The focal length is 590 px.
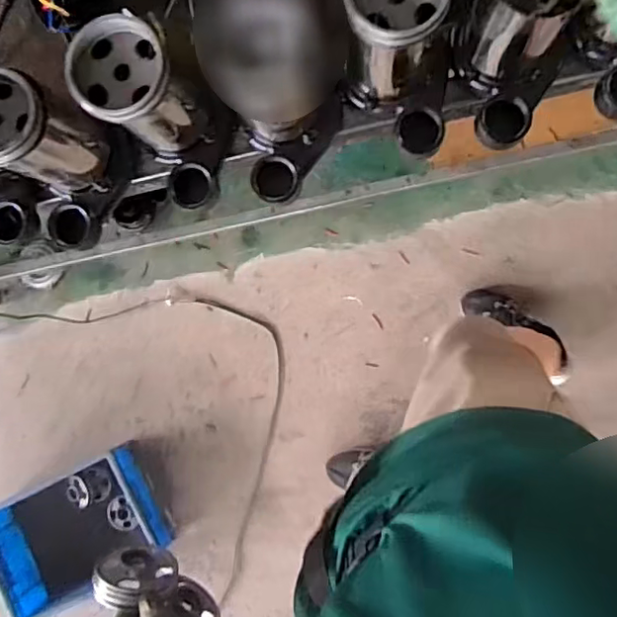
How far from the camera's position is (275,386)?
1.481 m

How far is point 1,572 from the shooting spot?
4.613 ft

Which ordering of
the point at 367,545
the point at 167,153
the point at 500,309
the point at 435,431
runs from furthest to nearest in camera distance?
1. the point at 500,309
2. the point at 167,153
3. the point at 435,431
4. the point at 367,545

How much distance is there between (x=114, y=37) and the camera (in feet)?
1.733

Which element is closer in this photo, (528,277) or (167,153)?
(167,153)

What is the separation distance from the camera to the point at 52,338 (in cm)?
154.7

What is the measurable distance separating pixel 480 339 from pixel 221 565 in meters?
1.010

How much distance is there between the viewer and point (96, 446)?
59.45 inches

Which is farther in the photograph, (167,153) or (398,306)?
(398,306)

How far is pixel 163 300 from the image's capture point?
1494 mm

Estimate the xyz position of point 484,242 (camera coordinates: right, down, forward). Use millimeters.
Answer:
(423, -159, 1431)

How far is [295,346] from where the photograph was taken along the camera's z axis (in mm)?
1485

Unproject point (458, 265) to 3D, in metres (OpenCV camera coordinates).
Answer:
(0.366, -0.105, 1.450)

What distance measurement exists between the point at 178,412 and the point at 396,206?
75.6 cm

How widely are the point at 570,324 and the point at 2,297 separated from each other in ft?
4.706

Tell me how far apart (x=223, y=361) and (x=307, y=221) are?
40.9 cm

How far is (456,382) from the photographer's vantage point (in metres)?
0.703

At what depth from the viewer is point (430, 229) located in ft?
4.743

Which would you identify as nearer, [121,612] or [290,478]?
[121,612]

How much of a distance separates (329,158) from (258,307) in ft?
1.324

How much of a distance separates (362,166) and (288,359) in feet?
1.678

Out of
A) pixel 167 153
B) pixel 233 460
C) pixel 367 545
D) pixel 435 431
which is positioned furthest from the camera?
pixel 233 460

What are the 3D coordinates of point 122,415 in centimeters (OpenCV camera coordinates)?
(-47.9, 27.6, 151.6)
